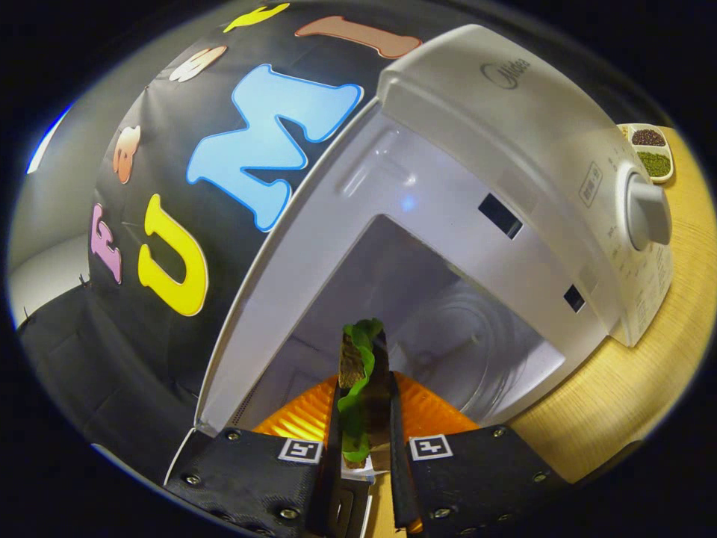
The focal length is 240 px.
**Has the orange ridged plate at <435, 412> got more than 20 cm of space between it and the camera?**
Nope

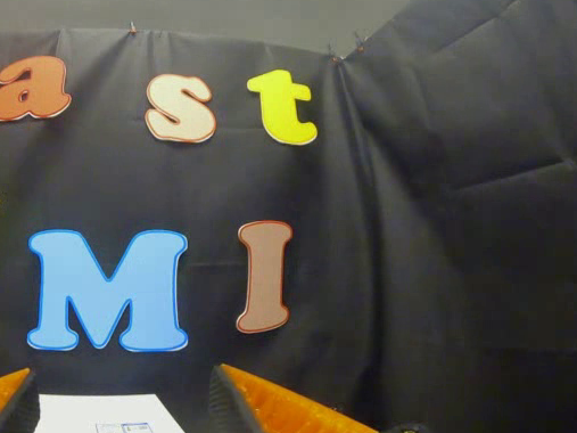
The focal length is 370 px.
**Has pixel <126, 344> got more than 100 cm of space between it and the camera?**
Nope

